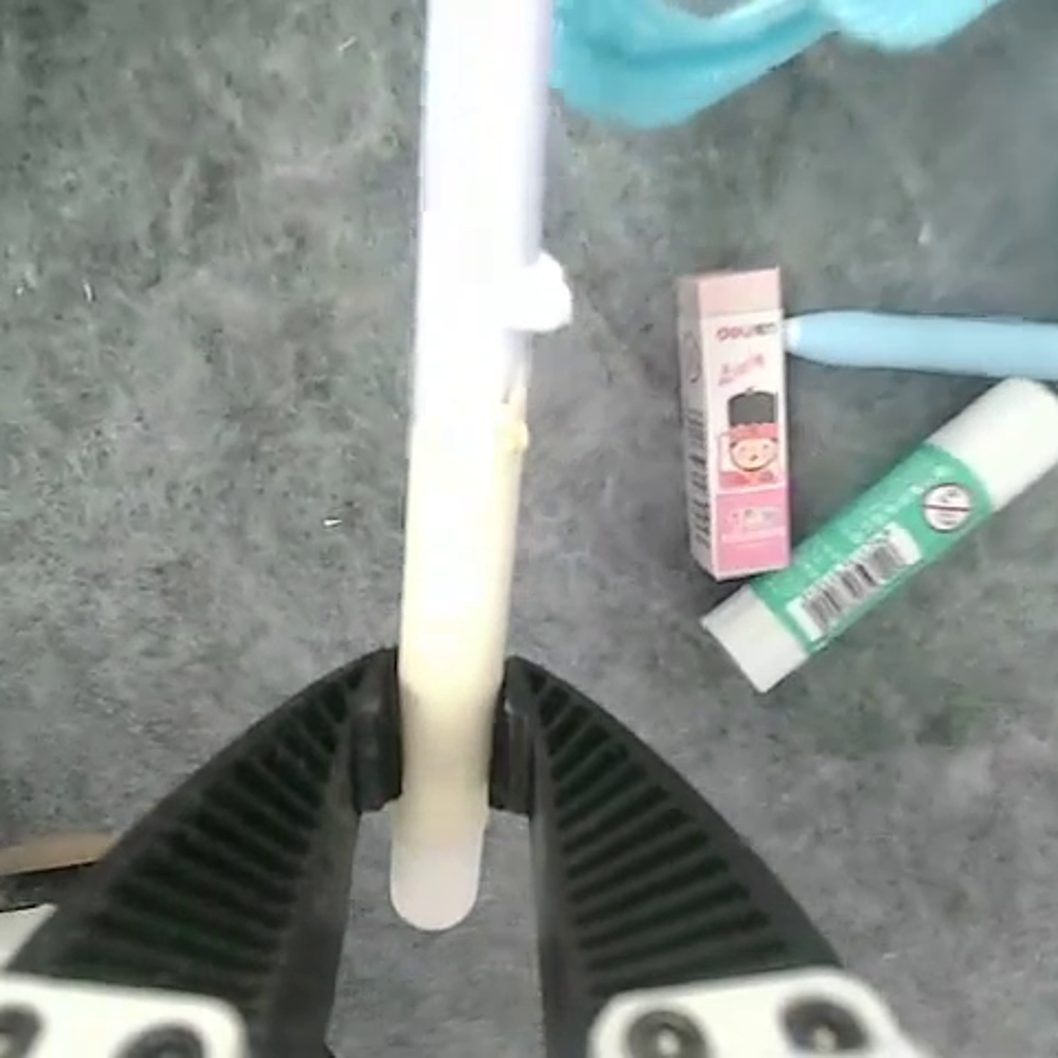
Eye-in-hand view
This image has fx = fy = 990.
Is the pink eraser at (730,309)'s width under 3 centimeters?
yes
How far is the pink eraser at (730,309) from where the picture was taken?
approx. 0.189 meters
